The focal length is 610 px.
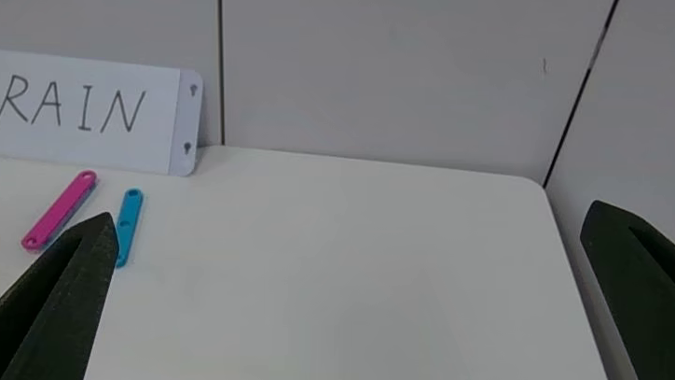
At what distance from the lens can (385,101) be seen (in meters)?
0.70

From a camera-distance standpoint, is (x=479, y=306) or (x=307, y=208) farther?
(x=307, y=208)

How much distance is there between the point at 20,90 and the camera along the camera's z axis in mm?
689

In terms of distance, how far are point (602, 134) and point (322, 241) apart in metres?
0.30

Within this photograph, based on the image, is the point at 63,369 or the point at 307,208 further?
the point at 307,208

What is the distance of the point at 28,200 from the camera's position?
2.058 ft

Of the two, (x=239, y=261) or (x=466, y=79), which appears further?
(x=466, y=79)

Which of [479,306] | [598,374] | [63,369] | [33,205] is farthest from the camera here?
[33,205]

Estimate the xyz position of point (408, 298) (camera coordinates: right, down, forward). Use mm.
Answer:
(66, 102, 566)

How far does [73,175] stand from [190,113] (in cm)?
14.9

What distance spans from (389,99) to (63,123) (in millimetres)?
372

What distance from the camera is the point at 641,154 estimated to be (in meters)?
0.56

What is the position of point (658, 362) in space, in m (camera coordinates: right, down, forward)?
(0.054, 0.029, 0.102)

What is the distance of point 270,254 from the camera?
1.955ft

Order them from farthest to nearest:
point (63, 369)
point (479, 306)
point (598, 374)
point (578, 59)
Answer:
point (578, 59)
point (479, 306)
point (598, 374)
point (63, 369)

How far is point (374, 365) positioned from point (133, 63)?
1.426 feet

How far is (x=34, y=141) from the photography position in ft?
2.25

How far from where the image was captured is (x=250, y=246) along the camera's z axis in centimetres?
60.3

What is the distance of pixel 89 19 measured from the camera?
665 millimetres

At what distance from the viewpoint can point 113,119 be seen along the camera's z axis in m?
0.69

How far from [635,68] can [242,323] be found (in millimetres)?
428

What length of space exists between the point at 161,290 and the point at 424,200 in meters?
0.31

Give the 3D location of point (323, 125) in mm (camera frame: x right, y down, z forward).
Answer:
(-19, -74, 725)
